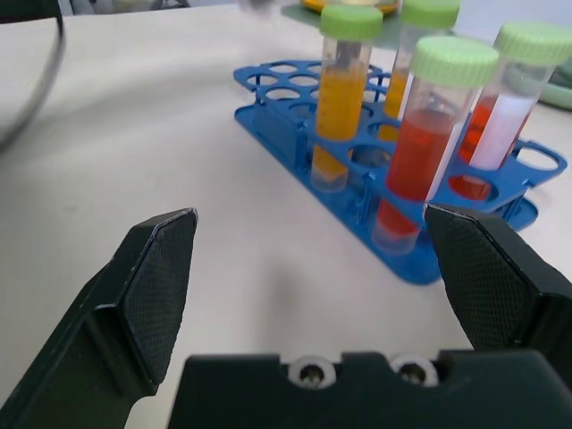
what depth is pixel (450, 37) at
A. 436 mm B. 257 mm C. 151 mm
C. 151 mm
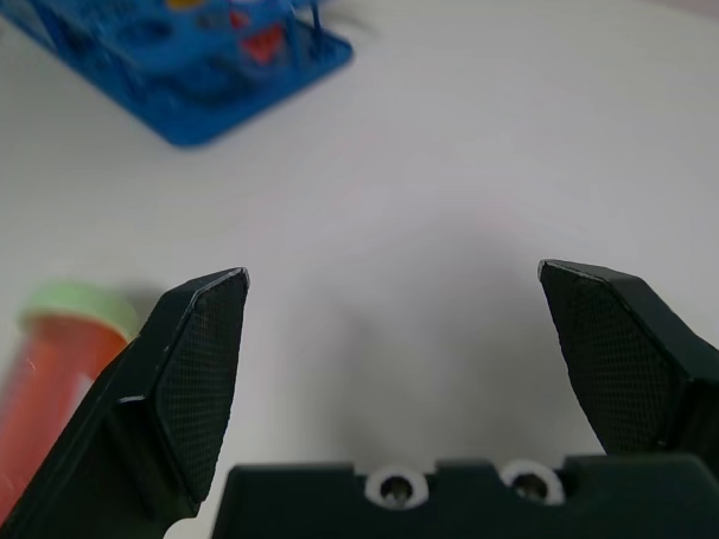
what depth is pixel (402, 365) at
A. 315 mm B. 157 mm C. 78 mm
B. 157 mm
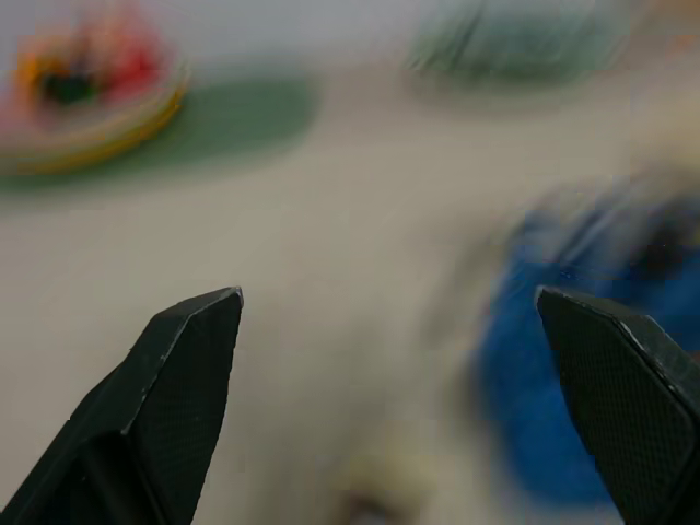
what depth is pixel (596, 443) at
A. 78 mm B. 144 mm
A. 78 mm
